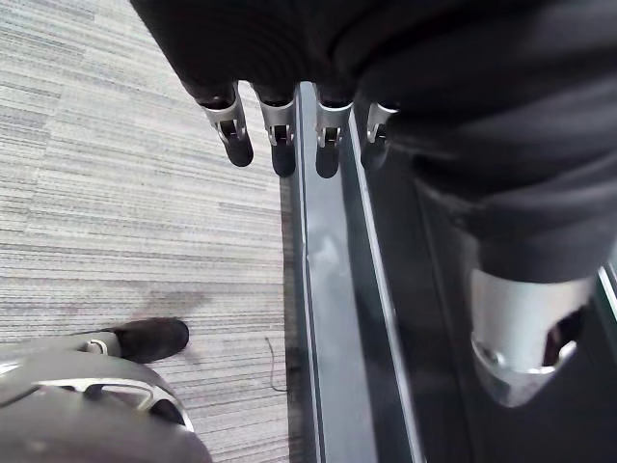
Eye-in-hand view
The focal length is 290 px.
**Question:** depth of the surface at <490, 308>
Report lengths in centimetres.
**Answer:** About 8.2 cm

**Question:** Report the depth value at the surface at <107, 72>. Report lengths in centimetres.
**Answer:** About 62.2 cm

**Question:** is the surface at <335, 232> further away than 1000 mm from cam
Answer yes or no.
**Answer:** No

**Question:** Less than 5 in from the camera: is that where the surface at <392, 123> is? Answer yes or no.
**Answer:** Yes

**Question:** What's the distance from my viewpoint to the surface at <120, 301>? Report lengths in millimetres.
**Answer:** About 501 mm

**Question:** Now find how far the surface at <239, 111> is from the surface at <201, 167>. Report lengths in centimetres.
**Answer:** About 57.3 cm

